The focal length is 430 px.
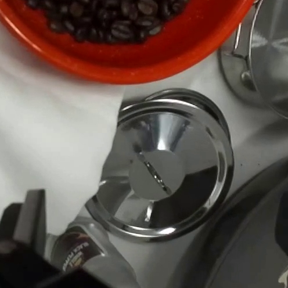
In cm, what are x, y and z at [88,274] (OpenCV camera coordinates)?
(-1.3, 3.0, 9.7)

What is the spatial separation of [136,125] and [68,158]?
0.08 metres

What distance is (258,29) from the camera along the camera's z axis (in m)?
0.31

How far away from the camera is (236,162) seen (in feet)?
1.07

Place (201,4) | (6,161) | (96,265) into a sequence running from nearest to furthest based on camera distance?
(6,161)
(96,265)
(201,4)

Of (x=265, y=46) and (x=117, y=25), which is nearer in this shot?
(x=117, y=25)

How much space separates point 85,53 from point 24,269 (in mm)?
149

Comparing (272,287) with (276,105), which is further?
(272,287)

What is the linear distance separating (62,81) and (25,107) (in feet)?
0.10

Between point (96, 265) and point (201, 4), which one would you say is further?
point (201, 4)

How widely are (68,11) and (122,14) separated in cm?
3.0

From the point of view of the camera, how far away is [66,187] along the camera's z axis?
20.7 cm

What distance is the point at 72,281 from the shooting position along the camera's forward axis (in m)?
0.09

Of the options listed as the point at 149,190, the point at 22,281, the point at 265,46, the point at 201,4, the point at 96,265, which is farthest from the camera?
the point at 265,46

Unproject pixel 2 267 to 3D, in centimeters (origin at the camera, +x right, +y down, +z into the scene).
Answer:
(-3.6, 3.2, 10.5)

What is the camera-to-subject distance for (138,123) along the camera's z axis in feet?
0.89

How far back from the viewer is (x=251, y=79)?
10.84 inches

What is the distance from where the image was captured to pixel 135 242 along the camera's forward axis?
29.8cm

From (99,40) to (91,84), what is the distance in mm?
30

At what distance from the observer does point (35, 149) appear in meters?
0.20

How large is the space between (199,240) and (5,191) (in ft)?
0.51

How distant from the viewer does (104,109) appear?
0.22 metres

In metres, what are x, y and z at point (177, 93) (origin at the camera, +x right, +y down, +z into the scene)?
(0.021, -0.034, 0.291)
